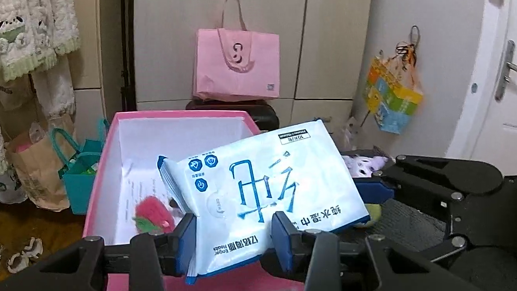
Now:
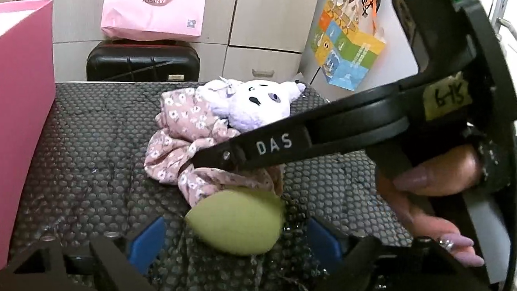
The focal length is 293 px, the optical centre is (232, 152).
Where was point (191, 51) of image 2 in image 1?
[270, 108]
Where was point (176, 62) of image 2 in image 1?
[262, 120]
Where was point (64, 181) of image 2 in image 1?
hidden
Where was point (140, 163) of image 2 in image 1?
hidden
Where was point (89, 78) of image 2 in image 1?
hidden
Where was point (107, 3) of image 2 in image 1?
[200, 71]
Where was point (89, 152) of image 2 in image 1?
hidden
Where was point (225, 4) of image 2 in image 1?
[291, 65]
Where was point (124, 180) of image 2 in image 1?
hidden
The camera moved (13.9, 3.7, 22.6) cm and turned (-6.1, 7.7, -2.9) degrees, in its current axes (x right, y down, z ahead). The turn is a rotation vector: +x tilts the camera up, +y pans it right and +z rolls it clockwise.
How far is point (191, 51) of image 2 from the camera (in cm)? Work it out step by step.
Same point in image 1: (270, 108)
Lens distortion: too large to triangulate
Depth ≈ 88.2 cm
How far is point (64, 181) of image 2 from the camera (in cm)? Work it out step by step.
Same point in image 1: hidden, so can't triangulate
Depth ≈ 19.0 cm
